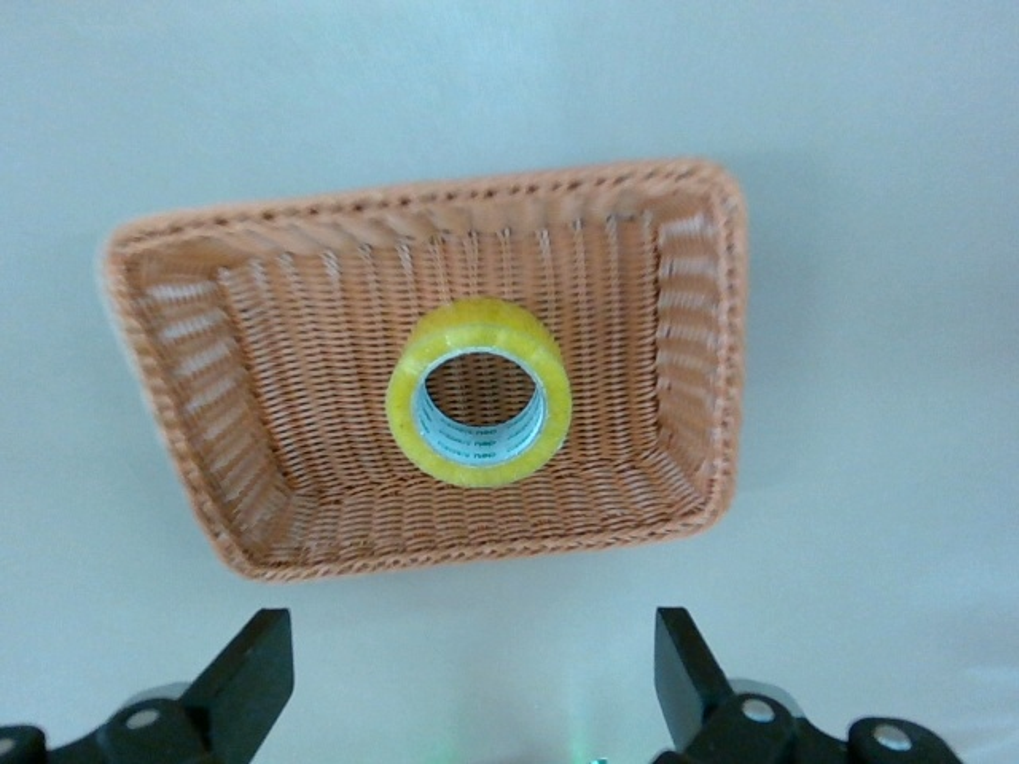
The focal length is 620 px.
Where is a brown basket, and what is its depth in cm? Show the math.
Location: (271, 314)
Opposite edges: (152, 402), (740, 342)
Size in the image = √((740 − 152)² + (402 − 342)²) = 591 px
Real size ≈ 34.0 cm
Depth = focal length × real size / size in the image = 620 × 34.0 / 591 = 35.7 cm
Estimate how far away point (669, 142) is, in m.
0.368
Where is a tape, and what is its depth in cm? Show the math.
Location: (462, 454)
Opposite edges: (478, 298), (478, 486)
Size in the image = 486 − 298 = 188 px
Real size ≈ 11.8 cm
Depth = focal length × real size / size in the image = 620 × 11.8 / 188 = 38.9 cm
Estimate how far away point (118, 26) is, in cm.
32.8
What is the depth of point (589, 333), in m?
0.409
